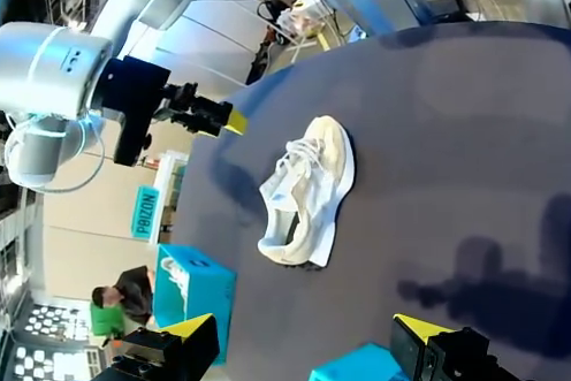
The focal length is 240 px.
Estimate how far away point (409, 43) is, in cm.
36.6
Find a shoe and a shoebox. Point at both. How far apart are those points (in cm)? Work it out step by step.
Shoe: at (309, 185), depth ≈ 37.6 cm
Shoebox: at (208, 284), depth ≈ 57.9 cm
Offset across the image ≈ 33.0 cm
Depth offset = 57.9 - 37.6 = 20.3 cm
Straight-line distance = √(offset across the image² + depth offset²) = √(33.0² + 20.3²) = 38.7 cm
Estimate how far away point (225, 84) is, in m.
2.09
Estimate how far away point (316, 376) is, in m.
0.25
